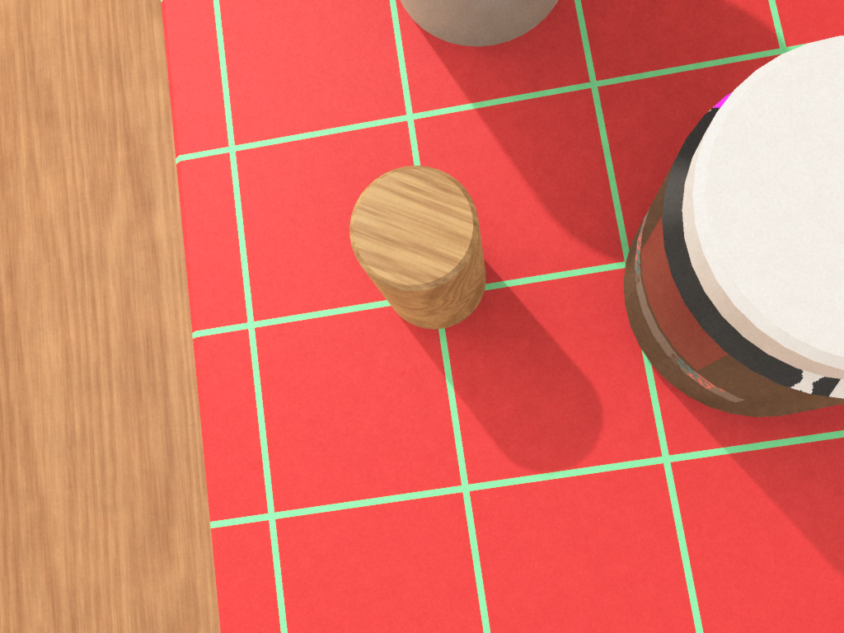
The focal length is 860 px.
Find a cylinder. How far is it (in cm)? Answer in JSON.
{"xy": [421, 245], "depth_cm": 20.9}
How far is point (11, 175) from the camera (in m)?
1.162
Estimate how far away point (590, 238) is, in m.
0.268
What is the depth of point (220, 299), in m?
0.277
